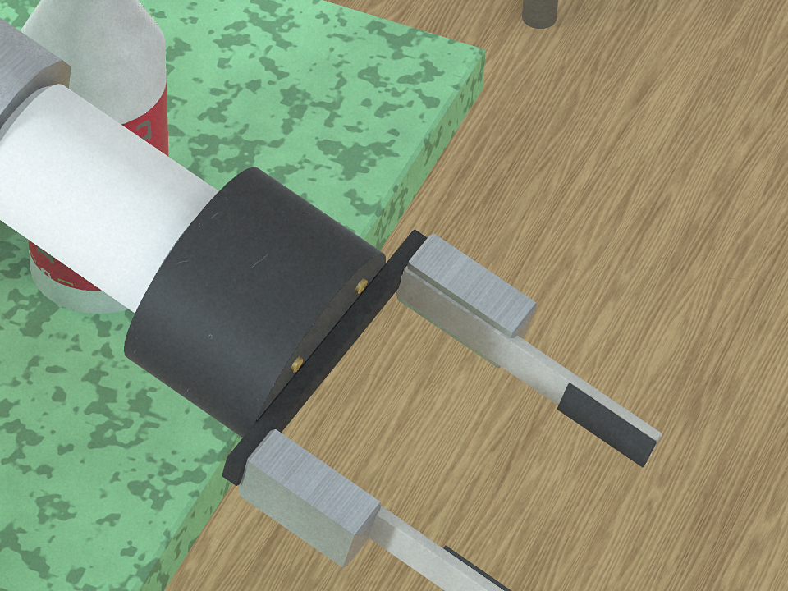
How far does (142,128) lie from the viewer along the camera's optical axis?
4.994 ft

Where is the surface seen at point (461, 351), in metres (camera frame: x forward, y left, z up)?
(2.476, -0.049, -0.041)

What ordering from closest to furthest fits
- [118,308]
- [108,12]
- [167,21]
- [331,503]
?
[331,503] → [108,12] → [118,308] → [167,21]

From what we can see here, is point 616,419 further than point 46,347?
No

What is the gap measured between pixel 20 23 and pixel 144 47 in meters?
0.247

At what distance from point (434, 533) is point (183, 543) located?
847 mm

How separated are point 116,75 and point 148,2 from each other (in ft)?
0.852

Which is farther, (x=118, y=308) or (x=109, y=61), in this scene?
(x=118, y=308)

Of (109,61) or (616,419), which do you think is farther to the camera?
(109,61)

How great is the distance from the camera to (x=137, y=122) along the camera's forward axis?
4.977 feet

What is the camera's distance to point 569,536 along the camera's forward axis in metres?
2.354

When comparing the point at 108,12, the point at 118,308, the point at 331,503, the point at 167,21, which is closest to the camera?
the point at 331,503

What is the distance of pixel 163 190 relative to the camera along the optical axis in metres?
1.021

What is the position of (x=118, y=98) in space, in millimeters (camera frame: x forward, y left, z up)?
(1501, 121, 87)

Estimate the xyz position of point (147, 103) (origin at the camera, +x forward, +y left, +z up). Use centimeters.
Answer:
(151.5, 10.9, 8.5)

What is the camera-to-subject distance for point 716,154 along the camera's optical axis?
8.637 feet

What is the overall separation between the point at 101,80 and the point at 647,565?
938 mm

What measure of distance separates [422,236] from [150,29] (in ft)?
1.602

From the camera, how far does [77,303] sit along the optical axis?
1.588 m

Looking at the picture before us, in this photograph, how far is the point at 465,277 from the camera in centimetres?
103.6

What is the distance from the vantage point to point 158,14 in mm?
1744

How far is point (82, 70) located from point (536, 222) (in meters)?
1.110

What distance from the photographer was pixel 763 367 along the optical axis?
97.36 inches
